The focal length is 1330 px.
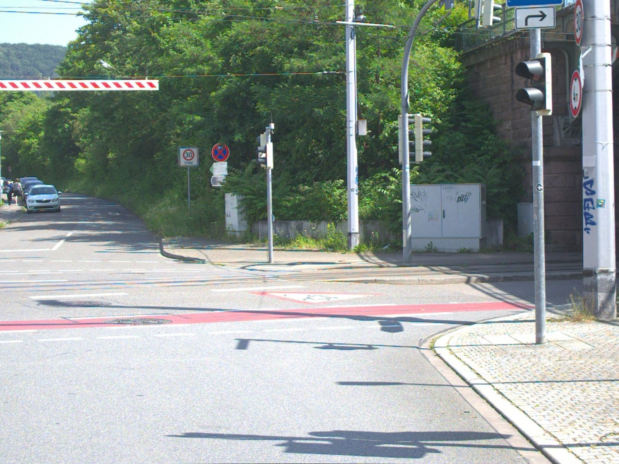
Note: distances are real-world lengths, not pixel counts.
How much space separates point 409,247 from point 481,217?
211cm

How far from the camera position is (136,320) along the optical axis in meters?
17.0

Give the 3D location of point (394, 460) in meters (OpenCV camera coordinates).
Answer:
(0.51, 1.37, 8.01)

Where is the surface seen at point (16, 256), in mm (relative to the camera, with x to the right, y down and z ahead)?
(-7543, 625, 34058)

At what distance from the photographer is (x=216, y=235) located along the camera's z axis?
39.8m

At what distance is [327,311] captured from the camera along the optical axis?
18.3 m

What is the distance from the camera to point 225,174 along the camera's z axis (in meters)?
41.6

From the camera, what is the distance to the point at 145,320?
17.1 metres

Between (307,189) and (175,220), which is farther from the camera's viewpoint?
(175,220)

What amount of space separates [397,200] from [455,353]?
22001 mm

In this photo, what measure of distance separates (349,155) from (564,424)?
94.5 ft

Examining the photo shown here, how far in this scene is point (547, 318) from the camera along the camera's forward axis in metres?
17.8

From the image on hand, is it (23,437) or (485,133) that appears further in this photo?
(485,133)

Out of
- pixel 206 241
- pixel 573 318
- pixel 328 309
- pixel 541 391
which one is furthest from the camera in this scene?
pixel 206 241

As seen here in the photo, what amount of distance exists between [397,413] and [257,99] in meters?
31.2

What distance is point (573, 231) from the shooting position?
3399 cm

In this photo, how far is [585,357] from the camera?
1303cm

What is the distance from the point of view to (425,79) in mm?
38355

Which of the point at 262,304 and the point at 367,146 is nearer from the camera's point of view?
the point at 262,304

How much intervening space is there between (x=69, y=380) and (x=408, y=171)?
26.3 metres

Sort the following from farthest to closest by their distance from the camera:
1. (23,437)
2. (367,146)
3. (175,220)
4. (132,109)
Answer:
(132,109)
(175,220)
(367,146)
(23,437)

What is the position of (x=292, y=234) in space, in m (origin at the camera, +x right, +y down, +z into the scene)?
(-0.48, 0.08, 36.75)

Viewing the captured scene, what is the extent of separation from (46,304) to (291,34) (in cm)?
1983
